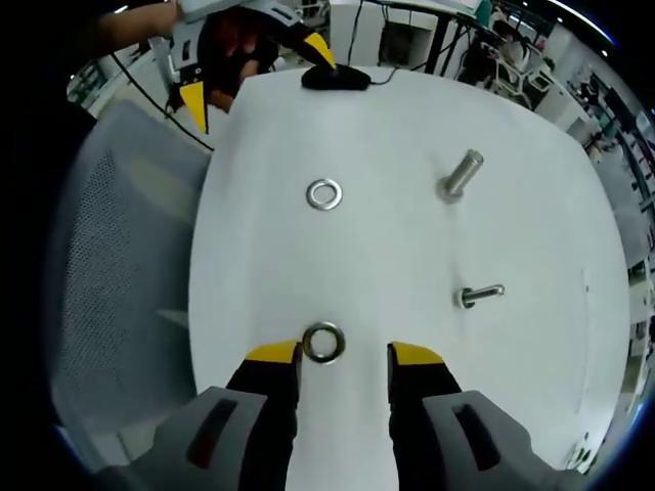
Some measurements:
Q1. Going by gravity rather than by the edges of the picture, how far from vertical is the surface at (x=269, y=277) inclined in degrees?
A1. 90

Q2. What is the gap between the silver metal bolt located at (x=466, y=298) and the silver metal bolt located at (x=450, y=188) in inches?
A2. 3.6

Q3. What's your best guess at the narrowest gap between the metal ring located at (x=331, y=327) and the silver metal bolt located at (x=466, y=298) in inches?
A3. 4.1

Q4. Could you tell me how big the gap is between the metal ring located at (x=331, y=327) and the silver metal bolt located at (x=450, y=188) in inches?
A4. 6.6

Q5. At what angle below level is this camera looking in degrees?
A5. 71

